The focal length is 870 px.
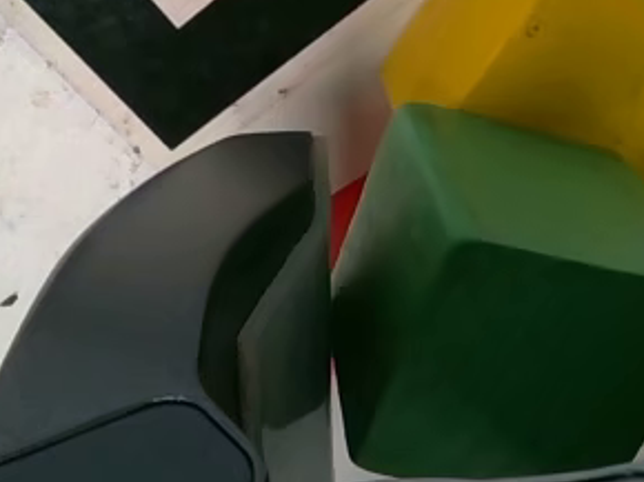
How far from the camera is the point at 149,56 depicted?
0.16 m

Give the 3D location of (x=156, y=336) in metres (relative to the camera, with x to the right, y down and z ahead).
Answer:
(-0.015, 0.009, 0.080)

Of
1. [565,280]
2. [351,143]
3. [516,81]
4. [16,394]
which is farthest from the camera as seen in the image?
[351,143]

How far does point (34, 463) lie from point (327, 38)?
10.9 cm

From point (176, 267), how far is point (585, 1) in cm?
7.2

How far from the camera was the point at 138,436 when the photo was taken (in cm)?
7.1

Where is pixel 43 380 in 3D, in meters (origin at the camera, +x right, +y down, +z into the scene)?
(-0.025, 0.013, 0.077)

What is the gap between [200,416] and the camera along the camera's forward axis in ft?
0.24

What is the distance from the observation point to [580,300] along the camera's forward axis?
10.0cm

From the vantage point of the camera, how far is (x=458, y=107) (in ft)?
0.43

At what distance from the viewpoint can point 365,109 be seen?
169 mm

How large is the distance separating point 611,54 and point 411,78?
3.3 cm

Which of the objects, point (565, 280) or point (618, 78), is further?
point (618, 78)

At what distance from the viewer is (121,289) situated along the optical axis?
0.09m

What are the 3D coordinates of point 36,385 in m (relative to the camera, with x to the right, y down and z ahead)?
(-0.026, 0.013, 0.077)

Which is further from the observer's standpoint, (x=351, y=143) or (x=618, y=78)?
(x=351, y=143)

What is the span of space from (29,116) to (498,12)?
0.09 metres

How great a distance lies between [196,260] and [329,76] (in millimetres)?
84

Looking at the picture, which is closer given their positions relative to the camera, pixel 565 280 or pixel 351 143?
pixel 565 280

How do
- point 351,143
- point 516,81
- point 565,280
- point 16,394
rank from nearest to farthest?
point 16,394
point 565,280
point 516,81
point 351,143

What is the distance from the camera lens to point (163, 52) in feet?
0.52

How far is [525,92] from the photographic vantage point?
13.0 centimetres
